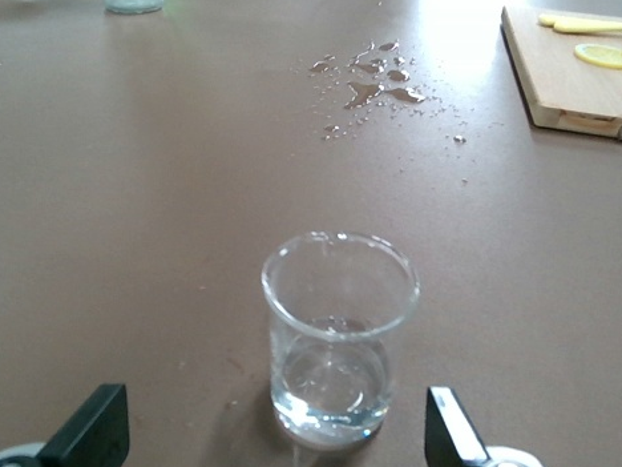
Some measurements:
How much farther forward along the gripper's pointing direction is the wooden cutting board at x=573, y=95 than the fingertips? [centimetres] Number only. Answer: 25.3
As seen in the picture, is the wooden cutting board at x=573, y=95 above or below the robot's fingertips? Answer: above
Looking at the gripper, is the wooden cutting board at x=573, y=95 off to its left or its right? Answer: right
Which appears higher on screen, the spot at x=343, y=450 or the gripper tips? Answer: the gripper tips
